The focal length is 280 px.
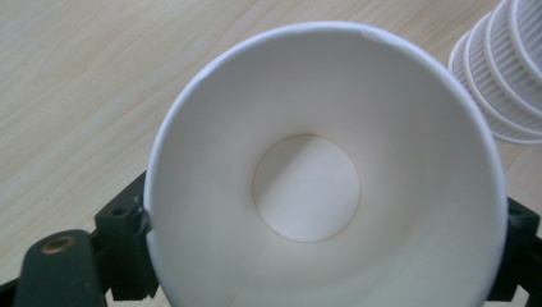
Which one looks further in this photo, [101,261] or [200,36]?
[200,36]

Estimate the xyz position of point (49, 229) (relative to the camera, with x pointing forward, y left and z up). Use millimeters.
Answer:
(151, 122, -42)

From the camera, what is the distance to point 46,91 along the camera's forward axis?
0.167 meters

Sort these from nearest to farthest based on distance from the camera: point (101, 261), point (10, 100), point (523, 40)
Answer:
point (101, 261)
point (523, 40)
point (10, 100)

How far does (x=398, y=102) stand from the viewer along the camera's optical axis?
0.075 metres

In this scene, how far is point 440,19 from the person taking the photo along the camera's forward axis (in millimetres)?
177

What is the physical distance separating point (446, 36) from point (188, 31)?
0.538 ft

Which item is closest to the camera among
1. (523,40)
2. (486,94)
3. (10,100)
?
(523,40)

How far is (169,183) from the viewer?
2.84 inches

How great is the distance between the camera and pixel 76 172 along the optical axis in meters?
0.158

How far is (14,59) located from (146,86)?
0.085 meters

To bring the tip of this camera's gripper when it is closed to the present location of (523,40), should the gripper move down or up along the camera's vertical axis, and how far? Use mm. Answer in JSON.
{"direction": "up", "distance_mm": 56}

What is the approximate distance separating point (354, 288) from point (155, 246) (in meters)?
0.056

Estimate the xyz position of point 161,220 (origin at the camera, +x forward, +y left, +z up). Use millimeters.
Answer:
(69, 27, -17)

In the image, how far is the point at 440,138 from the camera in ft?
0.224

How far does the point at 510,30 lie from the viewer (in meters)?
0.124

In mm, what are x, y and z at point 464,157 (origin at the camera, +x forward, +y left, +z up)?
(63, -44, -1)

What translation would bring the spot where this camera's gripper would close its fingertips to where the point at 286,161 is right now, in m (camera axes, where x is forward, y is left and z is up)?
(0.019, 0.002, 0.004)

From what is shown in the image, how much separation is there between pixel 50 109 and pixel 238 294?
0.164 metres

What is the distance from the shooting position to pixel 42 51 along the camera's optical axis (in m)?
0.173

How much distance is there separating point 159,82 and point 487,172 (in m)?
0.166

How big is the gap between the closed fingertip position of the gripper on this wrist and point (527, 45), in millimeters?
113

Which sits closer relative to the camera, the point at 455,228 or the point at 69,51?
the point at 455,228

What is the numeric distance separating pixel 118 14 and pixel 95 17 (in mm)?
15

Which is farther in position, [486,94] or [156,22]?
[156,22]

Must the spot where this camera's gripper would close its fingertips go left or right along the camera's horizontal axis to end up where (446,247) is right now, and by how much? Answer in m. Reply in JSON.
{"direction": "right", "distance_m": 0.032}

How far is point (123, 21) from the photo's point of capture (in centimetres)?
17.8
